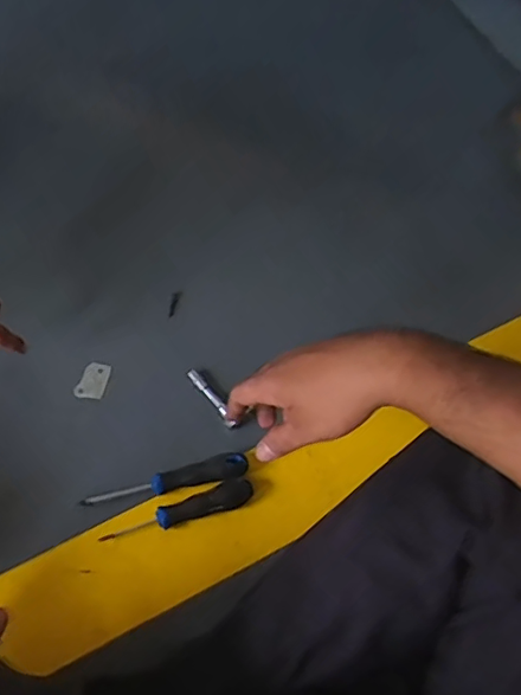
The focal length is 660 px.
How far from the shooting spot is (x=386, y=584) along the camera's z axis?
0.464 m

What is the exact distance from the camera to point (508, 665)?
443 mm

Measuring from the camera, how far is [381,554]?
1.555 feet

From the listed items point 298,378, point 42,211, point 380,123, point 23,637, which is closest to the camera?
point 298,378

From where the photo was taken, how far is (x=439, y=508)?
0.470m

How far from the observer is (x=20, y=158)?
0.904 meters

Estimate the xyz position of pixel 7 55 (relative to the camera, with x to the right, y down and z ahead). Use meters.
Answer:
(-0.334, -0.383, 0.876)

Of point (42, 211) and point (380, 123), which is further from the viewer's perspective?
point (380, 123)

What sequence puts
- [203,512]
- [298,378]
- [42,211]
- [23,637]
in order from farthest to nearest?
[42,211] > [203,512] > [23,637] > [298,378]

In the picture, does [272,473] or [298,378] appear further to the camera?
[272,473]

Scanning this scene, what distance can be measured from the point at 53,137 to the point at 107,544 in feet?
1.984

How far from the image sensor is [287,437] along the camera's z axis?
48.9cm

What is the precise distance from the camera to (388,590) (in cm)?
46.2

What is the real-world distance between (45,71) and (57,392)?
467 millimetres

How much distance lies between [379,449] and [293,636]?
0.237 metres

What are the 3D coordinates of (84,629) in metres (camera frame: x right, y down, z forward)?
(-0.161, 0.259, 0.578)

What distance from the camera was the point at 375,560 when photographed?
47.5 centimetres

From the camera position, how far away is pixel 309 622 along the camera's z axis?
48.2 centimetres

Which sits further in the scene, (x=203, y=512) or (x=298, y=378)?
(x=203, y=512)

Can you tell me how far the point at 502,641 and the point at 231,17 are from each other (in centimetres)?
101.1

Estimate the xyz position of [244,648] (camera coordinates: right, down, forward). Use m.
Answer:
(-0.012, 0.230, 0.486)

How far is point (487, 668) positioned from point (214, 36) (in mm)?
1027

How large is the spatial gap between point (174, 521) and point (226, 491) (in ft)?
0.193
